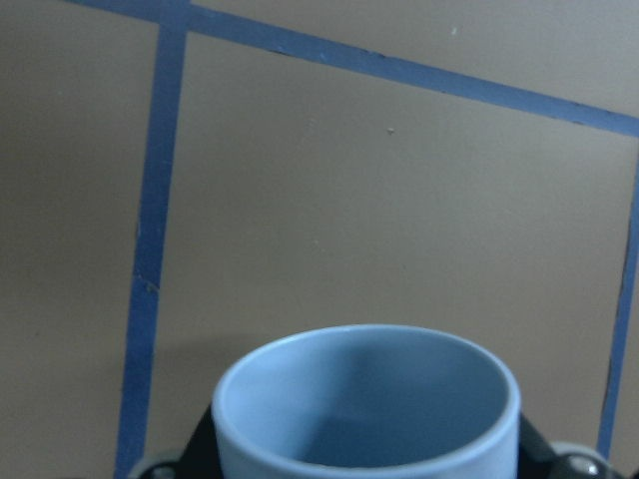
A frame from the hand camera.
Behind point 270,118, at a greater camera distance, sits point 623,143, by 56mm.
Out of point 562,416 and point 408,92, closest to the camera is point 408,92.
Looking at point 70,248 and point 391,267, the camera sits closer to point 70,248.
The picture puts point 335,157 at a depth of 191mm.
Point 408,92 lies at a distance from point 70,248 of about 147mm.
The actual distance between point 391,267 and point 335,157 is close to 54mm.
